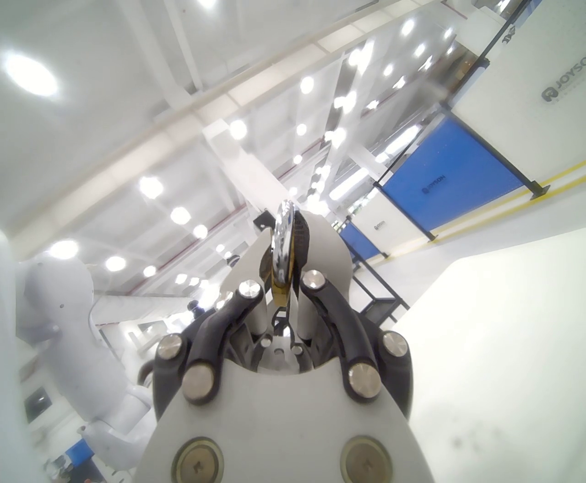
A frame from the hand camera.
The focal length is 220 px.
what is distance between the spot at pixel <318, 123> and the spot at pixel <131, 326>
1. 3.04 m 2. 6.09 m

2. 6.09 m

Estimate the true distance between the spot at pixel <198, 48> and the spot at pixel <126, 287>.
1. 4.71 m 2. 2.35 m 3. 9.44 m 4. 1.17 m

1. 4.71 m

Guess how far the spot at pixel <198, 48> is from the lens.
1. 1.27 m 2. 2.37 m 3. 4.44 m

2. 2.37 m

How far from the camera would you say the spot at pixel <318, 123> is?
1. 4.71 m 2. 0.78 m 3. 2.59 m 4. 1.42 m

1. 4.71 m

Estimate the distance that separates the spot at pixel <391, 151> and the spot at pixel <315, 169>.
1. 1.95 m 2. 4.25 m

1. 1.95 m

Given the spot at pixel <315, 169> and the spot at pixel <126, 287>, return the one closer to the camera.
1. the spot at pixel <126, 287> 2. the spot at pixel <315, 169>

1. the spot at pixel <126, 287>

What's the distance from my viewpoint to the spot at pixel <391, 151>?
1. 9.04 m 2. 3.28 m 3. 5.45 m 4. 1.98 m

3. 5.45 m

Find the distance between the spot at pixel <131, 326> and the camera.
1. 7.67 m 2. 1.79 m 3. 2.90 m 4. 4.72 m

4. 4.72 m

